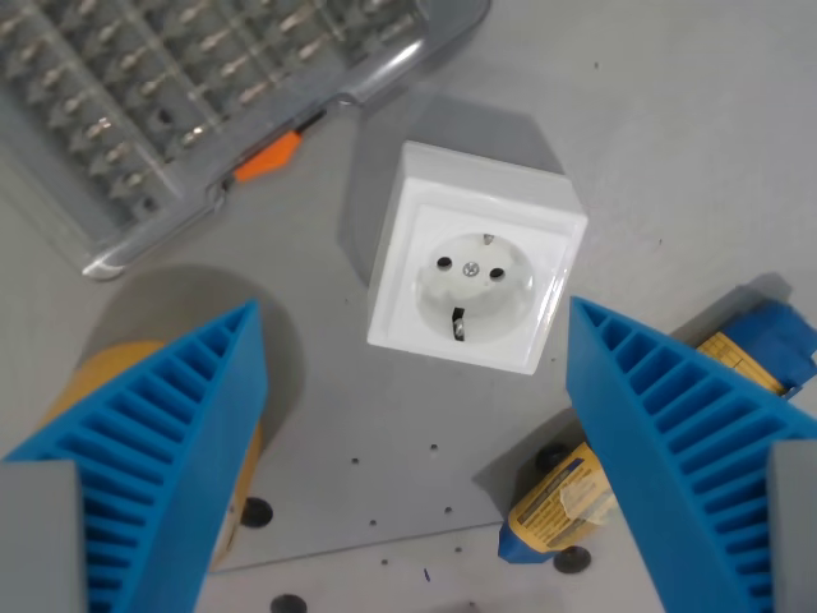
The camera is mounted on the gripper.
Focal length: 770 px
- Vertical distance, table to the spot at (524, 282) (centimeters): 4.4
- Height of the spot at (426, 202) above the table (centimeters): 4.7
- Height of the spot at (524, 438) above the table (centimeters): 0.0
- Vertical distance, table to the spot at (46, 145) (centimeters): 1.5
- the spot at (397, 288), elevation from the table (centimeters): 4.8
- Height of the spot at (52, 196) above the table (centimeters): 1.9
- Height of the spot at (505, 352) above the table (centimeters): 4.9
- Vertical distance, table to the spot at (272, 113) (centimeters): 1.8
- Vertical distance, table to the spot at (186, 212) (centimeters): 1.9
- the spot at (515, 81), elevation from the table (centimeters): 0.0
